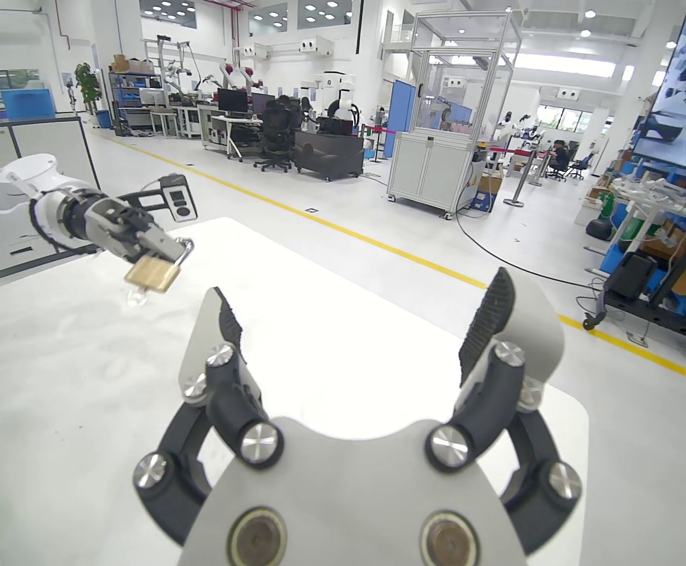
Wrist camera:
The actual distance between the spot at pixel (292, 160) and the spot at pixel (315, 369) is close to 4.92 metres.
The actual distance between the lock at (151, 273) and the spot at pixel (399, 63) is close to 9.05 metres.
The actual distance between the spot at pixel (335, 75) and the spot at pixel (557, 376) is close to 4.78 metres.
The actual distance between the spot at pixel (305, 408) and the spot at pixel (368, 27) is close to 8.70 metres.
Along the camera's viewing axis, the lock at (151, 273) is 0.29 metres out.
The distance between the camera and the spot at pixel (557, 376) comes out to 1.27 metres.
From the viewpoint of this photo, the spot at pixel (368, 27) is 6.19 metres away.
